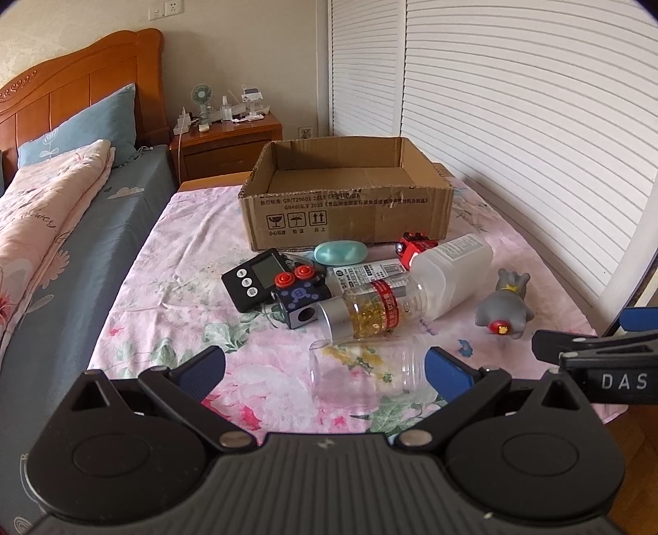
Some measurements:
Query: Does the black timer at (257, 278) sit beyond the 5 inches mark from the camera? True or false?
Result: true
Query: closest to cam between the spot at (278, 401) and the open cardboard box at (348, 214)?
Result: the spot at (278, 401)
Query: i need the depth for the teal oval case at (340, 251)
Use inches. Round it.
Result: 13 inches
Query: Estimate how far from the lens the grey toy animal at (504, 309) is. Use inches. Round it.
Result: 10 inches
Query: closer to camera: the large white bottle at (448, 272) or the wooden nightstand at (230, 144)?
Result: the large white bottle
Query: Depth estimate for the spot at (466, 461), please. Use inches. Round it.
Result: 2 inches
